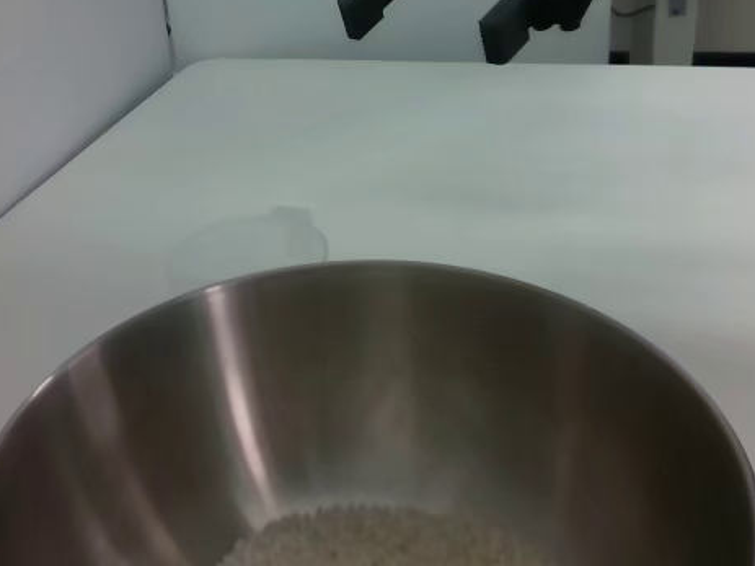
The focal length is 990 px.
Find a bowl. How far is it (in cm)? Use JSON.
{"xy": [375, 389], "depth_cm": 39.3}
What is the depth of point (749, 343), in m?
0.46
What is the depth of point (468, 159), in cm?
67.0
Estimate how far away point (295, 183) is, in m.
0.66
